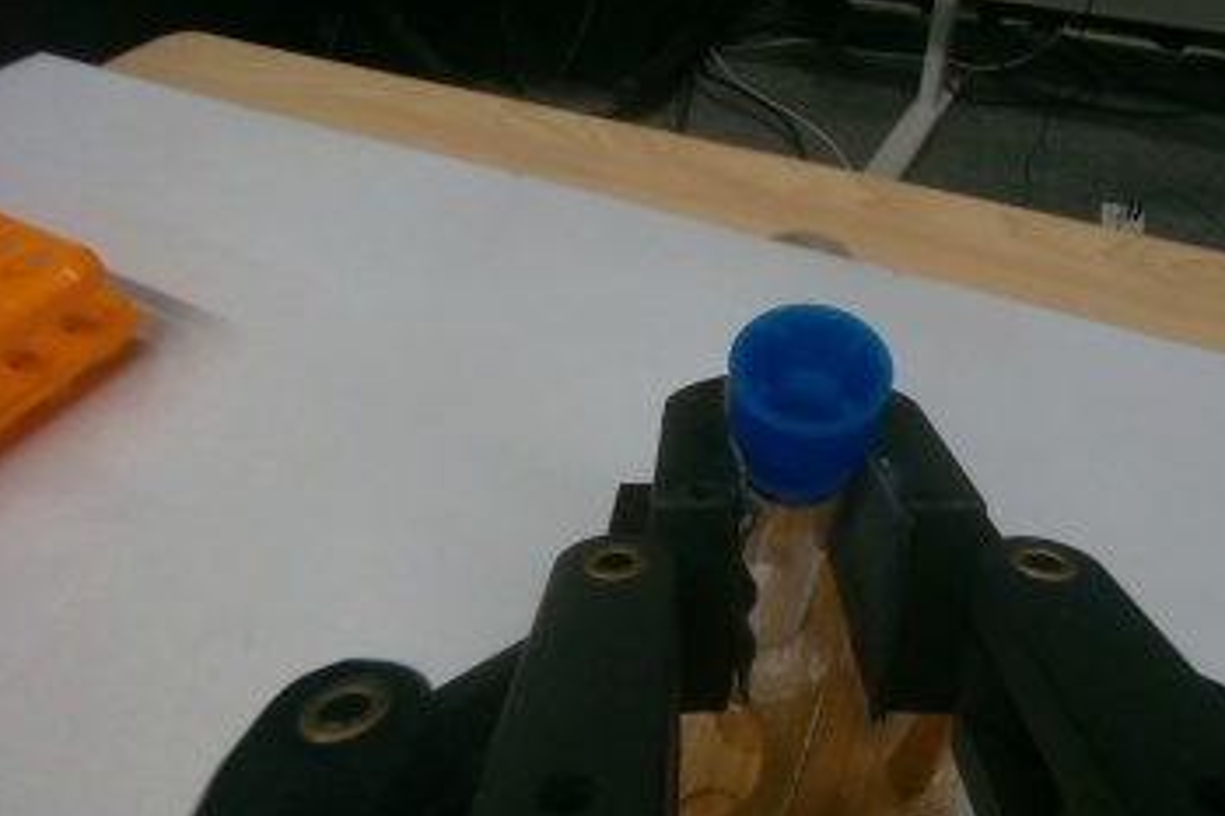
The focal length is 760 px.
Give me the width of the blue cap, please. Tell me briefly. Answer: Around 1.6 cm across.
distance from camera to the blue cap? Tell me briefly. Answer: The camera is 8.7 cm from the blue cap.
